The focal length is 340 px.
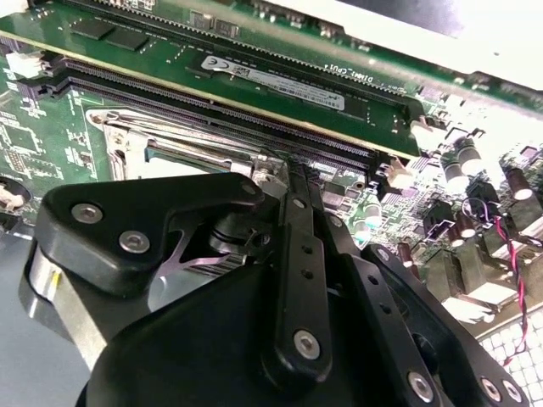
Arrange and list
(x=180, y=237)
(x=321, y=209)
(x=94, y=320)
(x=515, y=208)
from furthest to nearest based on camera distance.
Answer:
(x=515, y=208) > (x=321, y=209) > (x=180, y=237) > (x=94, y=320)

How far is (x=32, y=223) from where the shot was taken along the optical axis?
0.235m

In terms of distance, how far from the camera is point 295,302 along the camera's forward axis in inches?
2.78

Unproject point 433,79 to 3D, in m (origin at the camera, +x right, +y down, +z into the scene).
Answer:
(0.057, -0.043, 0.116)

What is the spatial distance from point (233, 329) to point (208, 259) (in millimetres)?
40

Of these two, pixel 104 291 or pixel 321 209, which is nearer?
pixel 104 291

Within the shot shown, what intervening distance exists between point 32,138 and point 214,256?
0.135 meters

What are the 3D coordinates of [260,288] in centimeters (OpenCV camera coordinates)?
(-0.2, 2.1, 8.1)

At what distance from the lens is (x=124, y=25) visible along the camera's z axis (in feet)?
0.371

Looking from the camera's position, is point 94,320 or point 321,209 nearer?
point 94,320

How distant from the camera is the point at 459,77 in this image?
0.374 ft

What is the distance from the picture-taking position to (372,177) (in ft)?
0.448

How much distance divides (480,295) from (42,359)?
237 mm

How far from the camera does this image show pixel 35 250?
7.4 cm

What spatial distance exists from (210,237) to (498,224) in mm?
113

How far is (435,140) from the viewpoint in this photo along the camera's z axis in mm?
126

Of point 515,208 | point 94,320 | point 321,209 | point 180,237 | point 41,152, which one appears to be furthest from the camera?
point 41,152

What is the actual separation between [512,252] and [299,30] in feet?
0.385

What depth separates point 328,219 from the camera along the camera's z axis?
0.403ft

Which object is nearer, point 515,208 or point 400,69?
point 400,69

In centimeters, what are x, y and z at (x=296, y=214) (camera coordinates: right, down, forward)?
(0.9, 0.4, 11.1)

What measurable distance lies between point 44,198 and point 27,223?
20.7cm

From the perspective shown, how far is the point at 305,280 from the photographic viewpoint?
79mm
